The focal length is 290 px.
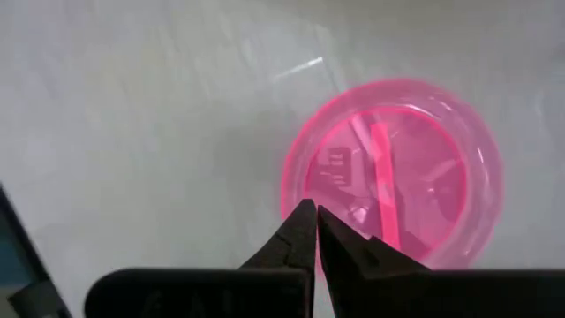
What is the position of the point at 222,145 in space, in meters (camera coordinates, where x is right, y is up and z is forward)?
(-0.045, 0.011, 0.210)

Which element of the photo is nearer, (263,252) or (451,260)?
(263,252)

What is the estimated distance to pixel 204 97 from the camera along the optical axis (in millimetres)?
204

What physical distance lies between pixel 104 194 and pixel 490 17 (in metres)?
0.310

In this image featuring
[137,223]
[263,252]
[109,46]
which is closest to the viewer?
[263,252]

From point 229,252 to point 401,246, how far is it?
0.430 ft

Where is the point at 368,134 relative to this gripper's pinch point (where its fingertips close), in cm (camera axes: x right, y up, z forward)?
(5.1, 3.7, 9.6)

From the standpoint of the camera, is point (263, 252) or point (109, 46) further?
point (109, 46)

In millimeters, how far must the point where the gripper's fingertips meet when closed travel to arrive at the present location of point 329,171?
103

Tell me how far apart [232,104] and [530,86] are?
0.220m

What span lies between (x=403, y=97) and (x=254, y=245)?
156mm

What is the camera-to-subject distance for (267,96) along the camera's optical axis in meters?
0.205

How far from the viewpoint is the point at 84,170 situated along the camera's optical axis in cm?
20.9

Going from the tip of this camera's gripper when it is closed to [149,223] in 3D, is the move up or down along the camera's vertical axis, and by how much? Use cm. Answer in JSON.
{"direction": "down", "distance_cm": 3.0}

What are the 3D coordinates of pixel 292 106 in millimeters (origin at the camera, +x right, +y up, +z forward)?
(7, 39, 207)

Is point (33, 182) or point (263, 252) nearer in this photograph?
point (263, 252)

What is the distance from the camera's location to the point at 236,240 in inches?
8.74

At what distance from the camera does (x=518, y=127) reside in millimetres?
212

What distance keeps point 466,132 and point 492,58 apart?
0.056m

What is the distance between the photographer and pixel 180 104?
20.4 centimetres

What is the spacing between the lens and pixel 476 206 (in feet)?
0.701

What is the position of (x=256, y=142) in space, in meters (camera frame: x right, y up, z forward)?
(-0.020, 0.013, 0.210)

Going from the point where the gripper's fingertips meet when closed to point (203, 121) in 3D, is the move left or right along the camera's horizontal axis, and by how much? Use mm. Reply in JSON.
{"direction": "left", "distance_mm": 68}

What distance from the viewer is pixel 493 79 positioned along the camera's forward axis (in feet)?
0.681

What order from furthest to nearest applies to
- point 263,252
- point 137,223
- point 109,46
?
1. point 137,223
2. point 109,46
3. point 263,252

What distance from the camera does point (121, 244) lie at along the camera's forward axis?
22.0 cm

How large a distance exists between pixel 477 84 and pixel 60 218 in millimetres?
327
